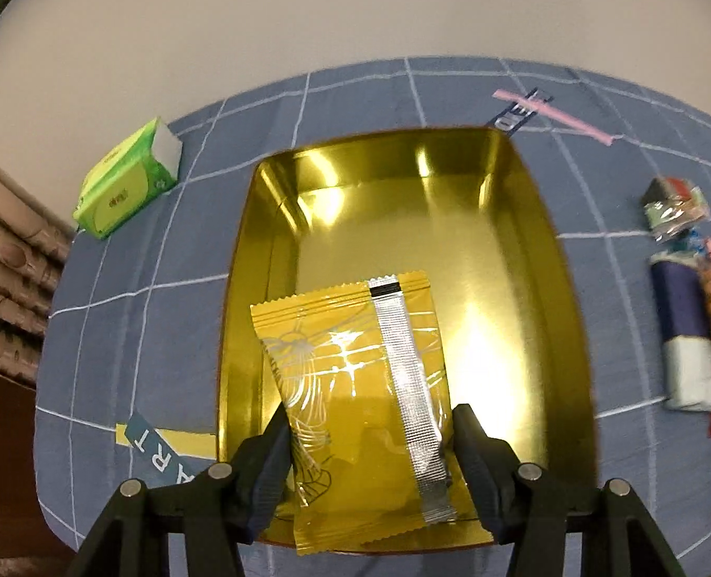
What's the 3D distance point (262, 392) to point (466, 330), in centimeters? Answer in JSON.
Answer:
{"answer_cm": 12.6}
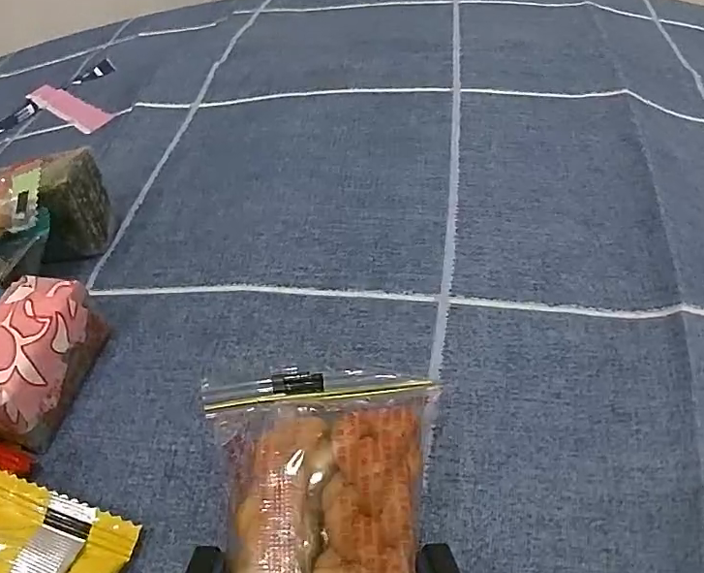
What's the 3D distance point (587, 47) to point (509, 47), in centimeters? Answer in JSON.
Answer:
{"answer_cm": 4.2}
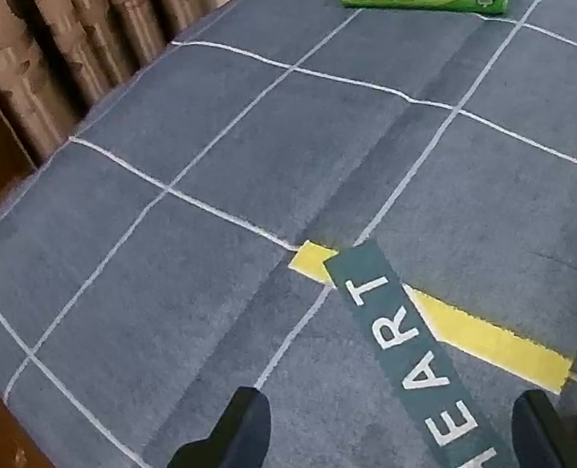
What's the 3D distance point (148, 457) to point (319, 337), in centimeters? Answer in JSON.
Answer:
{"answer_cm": 9.5}
